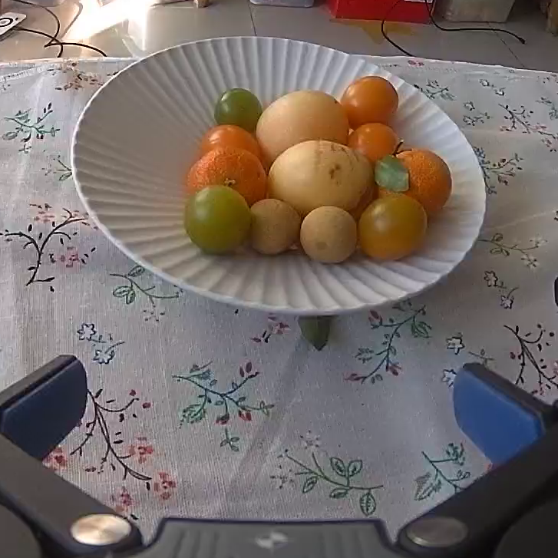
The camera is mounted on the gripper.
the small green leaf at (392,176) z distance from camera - 26 centimetres
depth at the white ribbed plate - 30 centimetres
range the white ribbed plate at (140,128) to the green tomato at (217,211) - 9 centimetres
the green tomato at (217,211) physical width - 3 centimetres
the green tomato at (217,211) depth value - 24 centimetres
